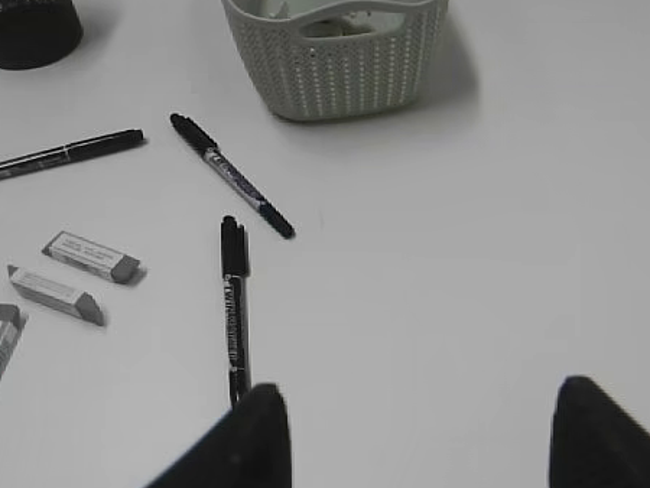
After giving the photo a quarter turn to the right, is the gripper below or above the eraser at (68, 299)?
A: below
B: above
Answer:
A: below
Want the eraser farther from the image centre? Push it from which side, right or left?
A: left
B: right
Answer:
B: right
